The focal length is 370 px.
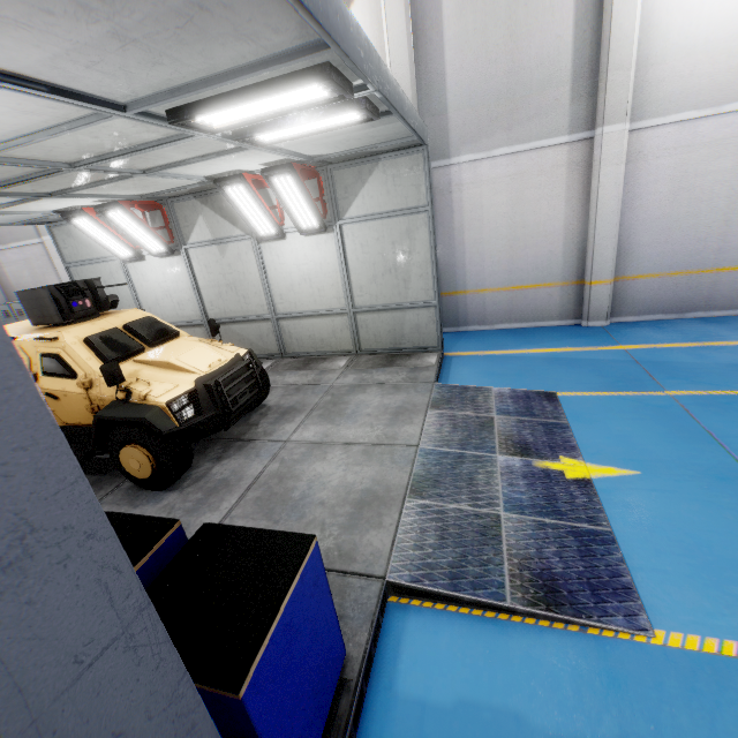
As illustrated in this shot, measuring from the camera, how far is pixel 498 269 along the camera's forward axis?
9.07 m

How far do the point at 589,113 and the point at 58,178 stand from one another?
9.47 m

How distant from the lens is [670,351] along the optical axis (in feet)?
22.9

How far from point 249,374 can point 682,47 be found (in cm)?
970

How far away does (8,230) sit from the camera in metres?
12.7

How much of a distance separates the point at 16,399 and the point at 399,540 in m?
3.42

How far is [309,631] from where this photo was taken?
2.05 m

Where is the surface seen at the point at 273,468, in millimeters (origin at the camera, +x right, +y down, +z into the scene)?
(-1277, 1339, 4953)

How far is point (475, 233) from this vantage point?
29.2ft

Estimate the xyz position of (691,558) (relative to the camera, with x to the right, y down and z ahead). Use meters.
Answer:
(2.79, 1.64, 3.19)

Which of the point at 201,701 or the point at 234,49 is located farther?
the point at 234,49

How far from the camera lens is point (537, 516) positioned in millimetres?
3760

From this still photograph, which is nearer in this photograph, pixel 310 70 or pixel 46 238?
pixel 310 70

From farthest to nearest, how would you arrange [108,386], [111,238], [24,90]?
[111,238] → [108,386] → [24,90]

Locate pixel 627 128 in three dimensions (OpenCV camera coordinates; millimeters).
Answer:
(5108, -4744, 7281)

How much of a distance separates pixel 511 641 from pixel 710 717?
3.76 ft

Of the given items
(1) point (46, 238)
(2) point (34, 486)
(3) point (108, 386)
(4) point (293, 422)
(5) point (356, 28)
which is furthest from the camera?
(1) point (46, 238)

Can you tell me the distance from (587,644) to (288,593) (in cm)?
235

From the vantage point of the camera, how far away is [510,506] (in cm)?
389

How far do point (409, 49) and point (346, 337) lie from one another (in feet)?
20.2

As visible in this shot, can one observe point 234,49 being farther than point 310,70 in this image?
No

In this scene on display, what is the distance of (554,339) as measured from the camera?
8.38 meters

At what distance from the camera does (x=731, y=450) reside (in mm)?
4328
